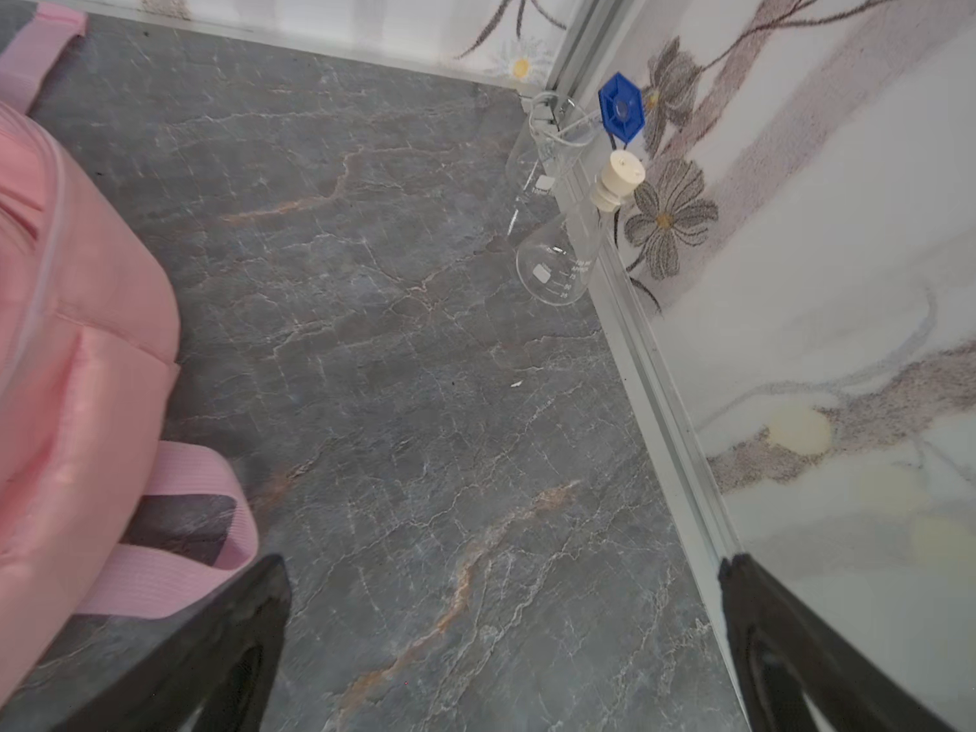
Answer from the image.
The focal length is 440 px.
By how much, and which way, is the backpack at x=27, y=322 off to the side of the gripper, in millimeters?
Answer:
Roughly 182 mm to the left for the backpack at x=27, y=322.
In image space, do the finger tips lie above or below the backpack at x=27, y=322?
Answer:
In the picture, the finger tips are below the backpack at x=27, y=322.
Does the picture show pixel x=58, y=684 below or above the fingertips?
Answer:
Pixel x=58, y=684 appears below the fingertips in the picture.
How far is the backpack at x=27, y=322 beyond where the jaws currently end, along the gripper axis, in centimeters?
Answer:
Roughly 8.7 cm.
